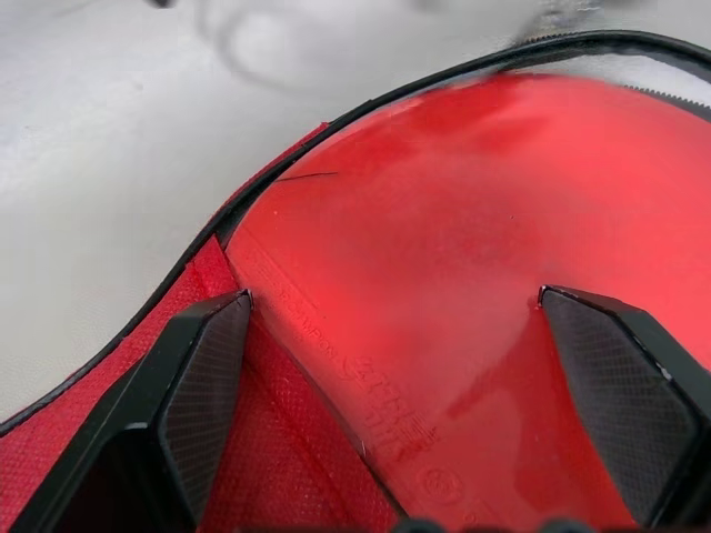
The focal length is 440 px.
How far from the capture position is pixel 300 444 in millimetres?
90

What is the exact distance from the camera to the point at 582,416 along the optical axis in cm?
8.4

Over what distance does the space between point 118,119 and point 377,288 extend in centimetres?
13.4

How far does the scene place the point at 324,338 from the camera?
0.100 m

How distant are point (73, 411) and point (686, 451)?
11.3 cm

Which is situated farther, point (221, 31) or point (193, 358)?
point (221, 31)

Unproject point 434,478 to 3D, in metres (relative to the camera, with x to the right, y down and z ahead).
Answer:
(0.018, 0.042, 0.087)

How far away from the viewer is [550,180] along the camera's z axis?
0.118m

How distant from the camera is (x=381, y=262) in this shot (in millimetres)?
107

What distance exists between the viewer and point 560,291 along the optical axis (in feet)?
0.310

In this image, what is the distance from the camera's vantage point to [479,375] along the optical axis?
0.097m

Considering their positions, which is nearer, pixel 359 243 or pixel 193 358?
pixel 193 358

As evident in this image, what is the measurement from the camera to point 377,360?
97 millimetres

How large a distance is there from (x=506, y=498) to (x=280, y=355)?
0.055 metres

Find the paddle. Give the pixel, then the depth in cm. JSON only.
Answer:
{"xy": [467, 279], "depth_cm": 10.6}

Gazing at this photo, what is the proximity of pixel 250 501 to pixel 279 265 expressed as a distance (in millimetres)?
53

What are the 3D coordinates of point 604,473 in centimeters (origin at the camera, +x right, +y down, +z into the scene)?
(5.2, 4.1, 8.5)
